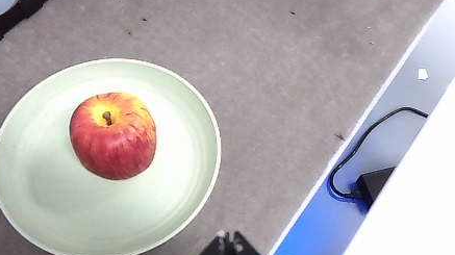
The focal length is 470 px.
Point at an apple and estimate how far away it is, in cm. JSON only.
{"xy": [112, 135], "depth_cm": 39.4}
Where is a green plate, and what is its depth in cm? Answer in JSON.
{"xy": [56, 203], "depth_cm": 42.6}
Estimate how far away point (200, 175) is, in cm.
43.8
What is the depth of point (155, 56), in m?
0.505
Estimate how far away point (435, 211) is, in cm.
43.1
